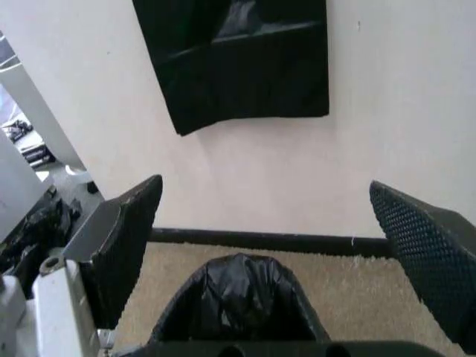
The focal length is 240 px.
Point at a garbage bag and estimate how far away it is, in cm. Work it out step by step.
Location: (230, 59)
Edges: (154, 67), (327, 63)
Apparent size = √((327 - 154)² + (67 - 63)²) = 173 px
Actual size ≈ 30.4 cm
Depth = focal length · actual size / apparent size = 240 · 30.4 / 173 = 42.2 cm
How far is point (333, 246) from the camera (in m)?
0.648
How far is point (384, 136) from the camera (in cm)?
45.8
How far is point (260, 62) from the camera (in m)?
0.407
